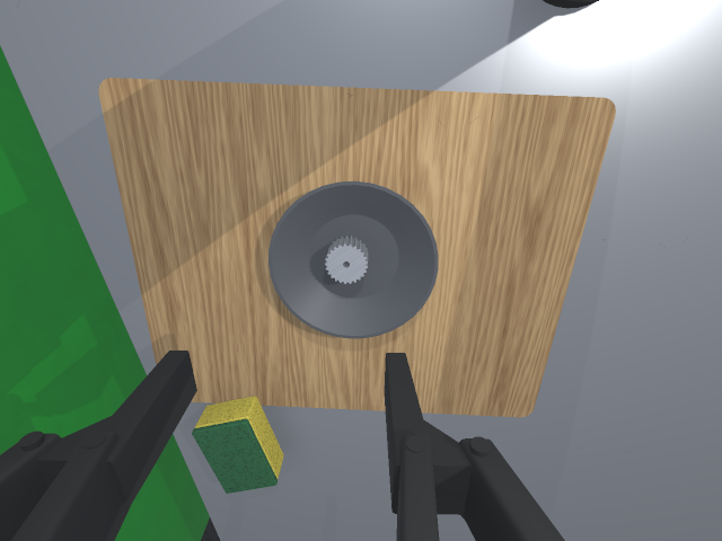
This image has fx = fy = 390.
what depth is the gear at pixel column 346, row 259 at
roughly 319 millimetres
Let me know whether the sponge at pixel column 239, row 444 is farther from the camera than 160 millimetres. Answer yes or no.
yes
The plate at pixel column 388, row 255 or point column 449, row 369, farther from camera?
point column 449, row 369
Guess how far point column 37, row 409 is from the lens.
roughly 569 millimetres
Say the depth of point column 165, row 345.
roughly 389 millimetres
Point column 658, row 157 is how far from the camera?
roughly 306 millimetres
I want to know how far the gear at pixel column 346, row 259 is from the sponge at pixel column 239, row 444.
roughly 225 millimetres
